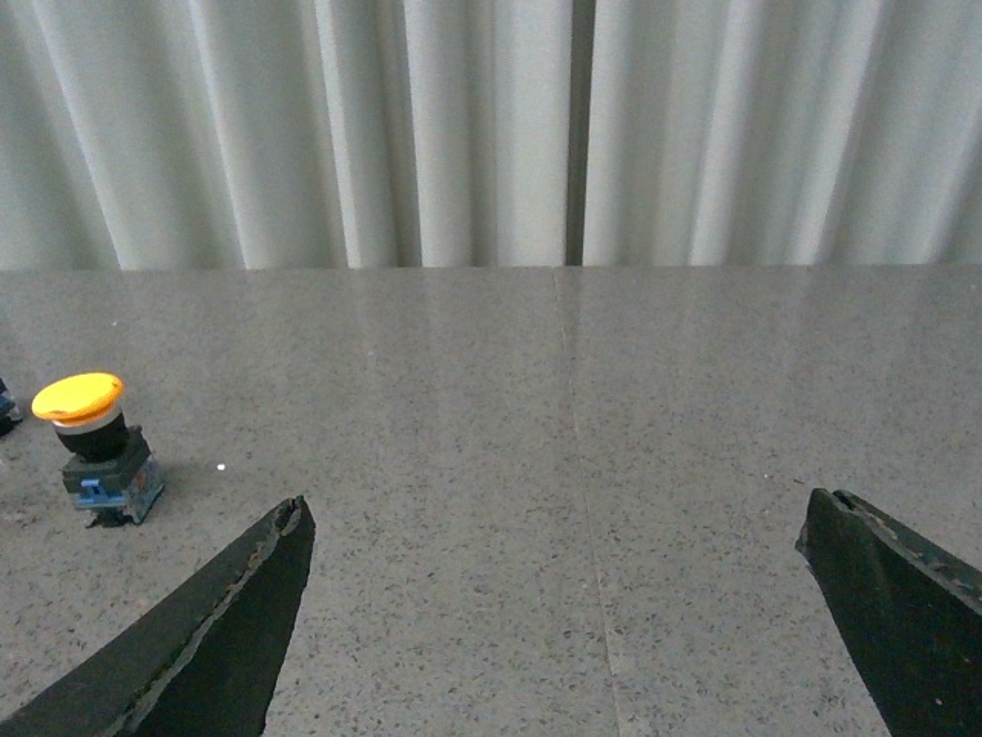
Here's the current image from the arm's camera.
State the distance between the gripper fingertips and the yellow button. (in mm) Roughly is fine.
Answer:
About 277 mm
